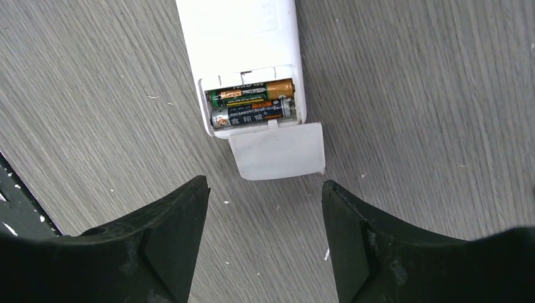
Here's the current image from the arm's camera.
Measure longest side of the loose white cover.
4.9 centimetres.
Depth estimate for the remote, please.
12.6 centimetres.
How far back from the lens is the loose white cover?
14.9 centimetres.
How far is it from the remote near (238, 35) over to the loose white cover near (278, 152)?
6.2 centimetres.
